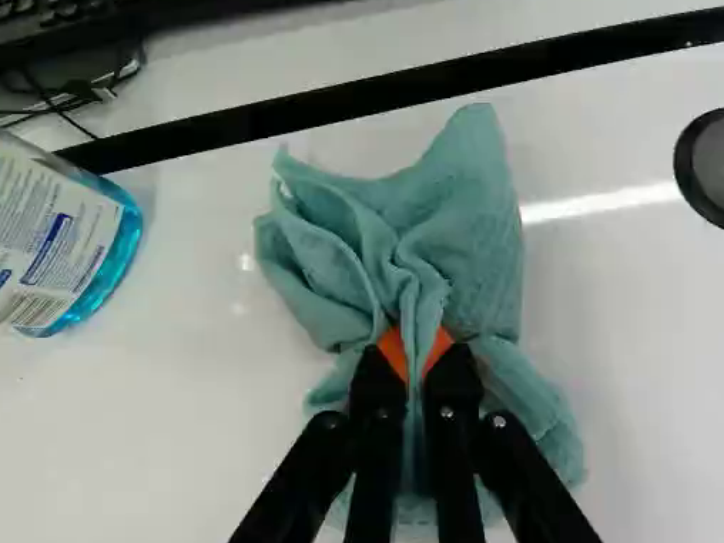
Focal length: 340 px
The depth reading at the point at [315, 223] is 191 millimetres.
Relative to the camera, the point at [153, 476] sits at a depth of 230 millimetres.
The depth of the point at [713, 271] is 178 millimetres.
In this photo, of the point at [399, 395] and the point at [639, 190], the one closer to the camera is the point at [399, 395].
